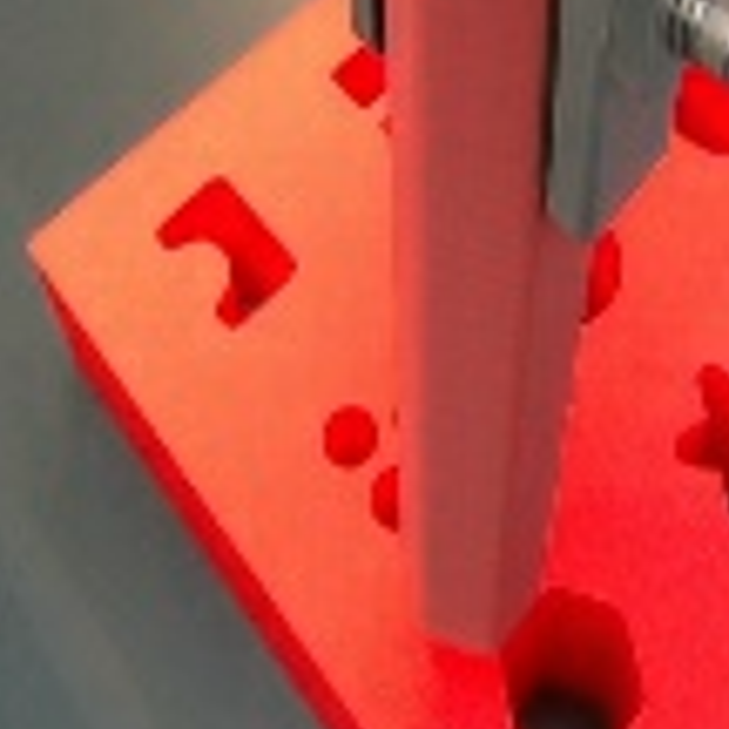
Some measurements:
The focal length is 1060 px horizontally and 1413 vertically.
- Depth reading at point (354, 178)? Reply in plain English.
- It's roughly 32.5 cm from the lens.
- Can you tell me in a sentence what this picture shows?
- A close-up of a red-orange board with variously shaped cutouts, with a long reddish bar and a grey part in front of it, over a grey surface.
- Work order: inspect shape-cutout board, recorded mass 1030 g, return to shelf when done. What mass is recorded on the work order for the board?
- 1030 g
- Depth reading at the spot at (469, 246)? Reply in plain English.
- About 14.8 cm.
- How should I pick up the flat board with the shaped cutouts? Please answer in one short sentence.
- Grip it by its outer edges and keep it level as you lift.
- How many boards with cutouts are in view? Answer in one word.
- One
